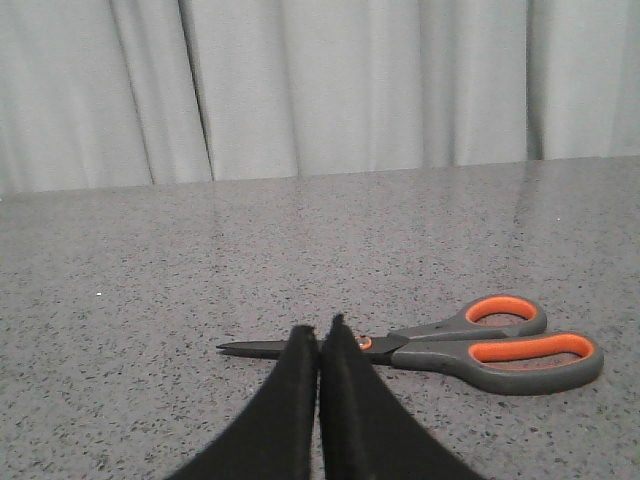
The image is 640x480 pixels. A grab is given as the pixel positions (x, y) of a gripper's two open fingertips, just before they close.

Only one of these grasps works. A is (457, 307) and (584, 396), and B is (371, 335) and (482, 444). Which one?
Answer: A

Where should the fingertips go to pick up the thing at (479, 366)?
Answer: [[443, 312], [560, 403]]

